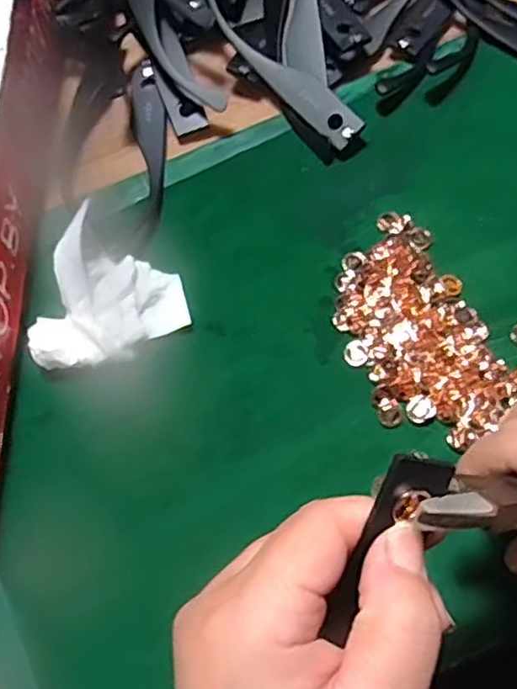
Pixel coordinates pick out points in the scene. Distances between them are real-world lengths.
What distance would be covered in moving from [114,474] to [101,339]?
6.7 cm

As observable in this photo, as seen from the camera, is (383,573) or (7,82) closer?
(383,573)

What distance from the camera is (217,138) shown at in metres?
0.385

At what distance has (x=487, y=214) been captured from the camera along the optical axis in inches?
13.87

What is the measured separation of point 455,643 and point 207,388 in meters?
0.213

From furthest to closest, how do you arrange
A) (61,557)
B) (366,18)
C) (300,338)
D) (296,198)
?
(366,18)
(296,198)
(300,338)
(61,557)

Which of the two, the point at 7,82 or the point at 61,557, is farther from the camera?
the point at 7,82

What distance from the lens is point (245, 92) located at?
396 mm

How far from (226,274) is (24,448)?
0.135 m

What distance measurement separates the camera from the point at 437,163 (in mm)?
367

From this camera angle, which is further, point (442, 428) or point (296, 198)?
point (296, 198)

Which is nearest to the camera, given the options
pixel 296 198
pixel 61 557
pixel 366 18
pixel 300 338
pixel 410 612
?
pixel 410 612

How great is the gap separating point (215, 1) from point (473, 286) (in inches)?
8.59

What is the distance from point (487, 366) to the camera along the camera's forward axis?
31.6 centimetres

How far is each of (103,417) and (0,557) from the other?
0.079 m

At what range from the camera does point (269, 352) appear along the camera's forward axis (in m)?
0.327

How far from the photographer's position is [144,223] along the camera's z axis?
35.2 centimetres

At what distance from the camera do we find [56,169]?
1.219 feet

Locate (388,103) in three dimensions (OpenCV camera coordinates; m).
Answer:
(0.074, -0.136, 0.383)

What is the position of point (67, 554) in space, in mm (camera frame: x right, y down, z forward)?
(-89, 98, 295)

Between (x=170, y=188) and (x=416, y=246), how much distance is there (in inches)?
5.36

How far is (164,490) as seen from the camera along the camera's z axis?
0.305 metres

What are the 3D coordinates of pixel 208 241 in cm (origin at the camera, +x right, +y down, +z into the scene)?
(-2.7, -5.4, 35.3)
